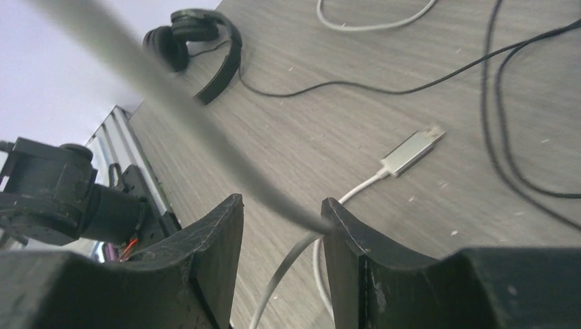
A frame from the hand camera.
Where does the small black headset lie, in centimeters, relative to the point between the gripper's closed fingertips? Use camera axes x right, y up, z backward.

(-12.9, 22.7, -27.2)

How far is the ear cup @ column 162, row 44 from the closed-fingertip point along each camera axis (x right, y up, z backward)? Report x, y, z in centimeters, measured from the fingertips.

(-18.2, 20.2, -28.9)

